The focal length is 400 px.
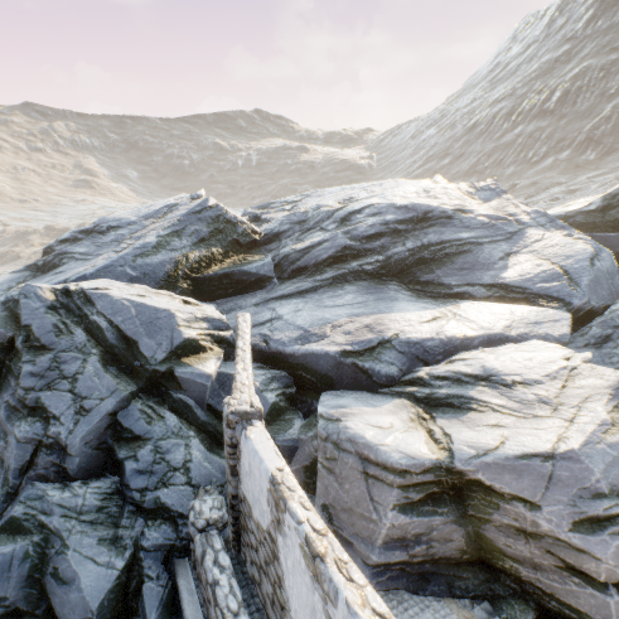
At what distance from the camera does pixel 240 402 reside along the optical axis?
26.0 ft

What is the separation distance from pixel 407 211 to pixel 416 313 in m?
6.33

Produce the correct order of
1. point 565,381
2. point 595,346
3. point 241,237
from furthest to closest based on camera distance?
1. point 241,237
2. point 595,346
3. point 565,381

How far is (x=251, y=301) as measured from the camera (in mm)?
15474

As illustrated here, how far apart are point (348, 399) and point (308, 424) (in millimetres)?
1290

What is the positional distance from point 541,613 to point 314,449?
4.83 meters

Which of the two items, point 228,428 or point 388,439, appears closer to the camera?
point 228,428

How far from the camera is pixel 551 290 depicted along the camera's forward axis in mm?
14179

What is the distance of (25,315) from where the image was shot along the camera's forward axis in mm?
9933

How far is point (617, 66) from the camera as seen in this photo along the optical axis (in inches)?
3033

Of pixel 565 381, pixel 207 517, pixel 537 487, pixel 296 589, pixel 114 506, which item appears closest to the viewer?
pixel 296 589

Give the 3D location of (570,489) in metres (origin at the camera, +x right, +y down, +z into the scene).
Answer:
(4.19, 2.87, 7.20)

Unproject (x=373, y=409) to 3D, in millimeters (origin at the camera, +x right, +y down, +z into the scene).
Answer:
(1512, 2366, 10191)

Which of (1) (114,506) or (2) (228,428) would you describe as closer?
(2) (228,428)

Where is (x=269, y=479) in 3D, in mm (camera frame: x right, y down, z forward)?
(-657, 2621, 6507)

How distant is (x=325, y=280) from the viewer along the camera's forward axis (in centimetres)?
1578

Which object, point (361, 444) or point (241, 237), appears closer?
point (361, 444)

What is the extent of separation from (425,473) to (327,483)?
2275 mm

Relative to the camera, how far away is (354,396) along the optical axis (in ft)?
36.5

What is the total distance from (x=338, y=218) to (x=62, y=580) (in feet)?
50.1

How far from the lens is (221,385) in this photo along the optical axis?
10.7 m

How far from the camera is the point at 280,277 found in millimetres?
16804

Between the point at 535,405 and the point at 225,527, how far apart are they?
6.61 meters
